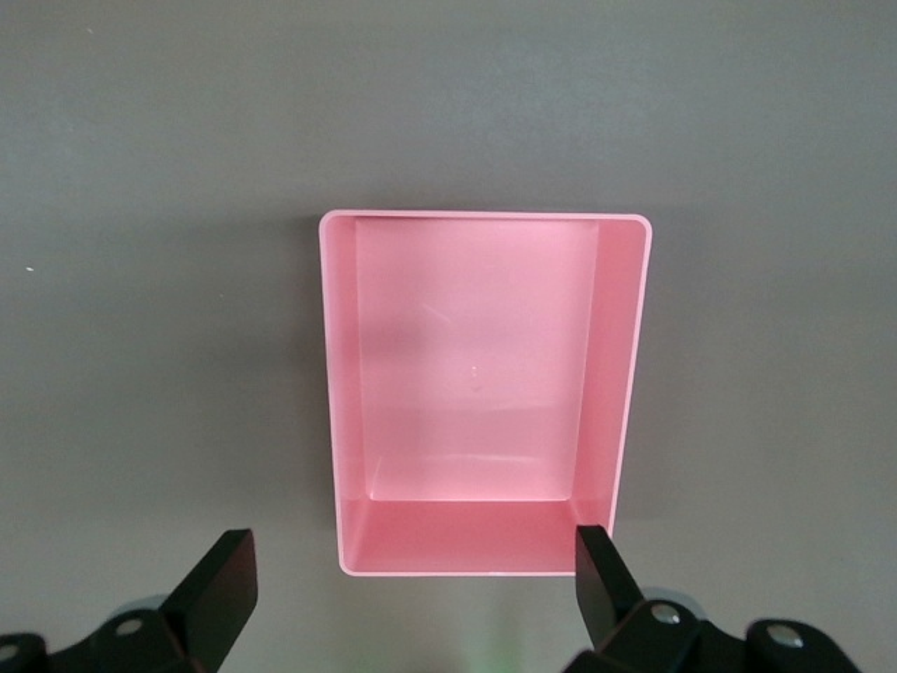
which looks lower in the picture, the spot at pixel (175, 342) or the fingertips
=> The fingertips.
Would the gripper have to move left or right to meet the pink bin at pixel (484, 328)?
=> Right.
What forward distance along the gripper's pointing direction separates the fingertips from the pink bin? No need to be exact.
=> 36 cm.
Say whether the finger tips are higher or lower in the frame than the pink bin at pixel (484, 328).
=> Lower.
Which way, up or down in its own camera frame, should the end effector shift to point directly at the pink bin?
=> Up.
